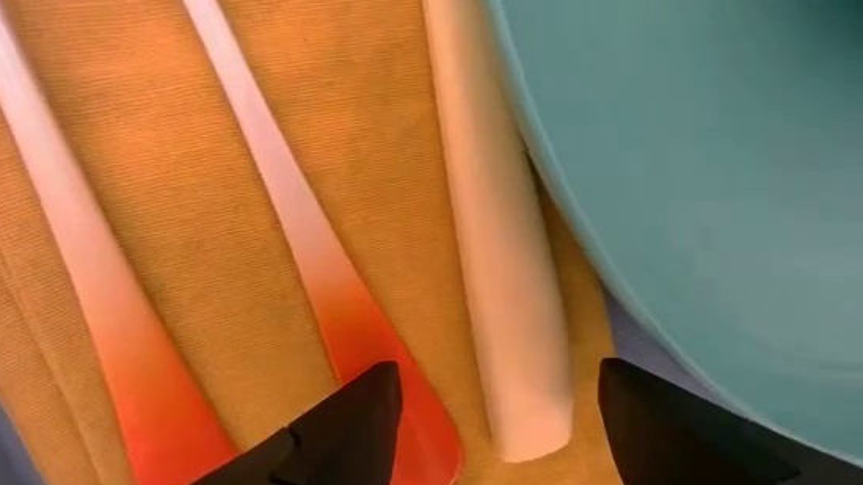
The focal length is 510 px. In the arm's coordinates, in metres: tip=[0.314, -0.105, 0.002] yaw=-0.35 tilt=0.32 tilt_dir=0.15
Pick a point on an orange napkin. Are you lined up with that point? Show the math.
Orange napkin: at (148, 167)
Going straight down, the gripper lands at: (489, 372)
Gap right in the picture ≈ -0.065 m
Gap up in the picture ≈ 0.044 m
Picture right, in the arm's axes = (cos(yaw), sin(yaw)) = (cos(-0.35), sin(-0.35)) = (0.939, -0.343)
Picture up, in the arm's axes = (-sin(yaw), cos(yaw)) = (0.343, 0.939)
Move = gap right × picture right + gap up × picture up = -0.065 × (0.939, -0.343) + 0.044 × (0.343, 0.939) = (-0.046, 0.064) m
Target = tip + move = (0.314, -0.105) + (-0.046, 0.064) = (0.268, -0.041) m
Distance to move = √((-0.046)² + 0.064²) = 0.079 m
Lined up (within 0.02 m)? 0.079 ≥ 0.02, so no
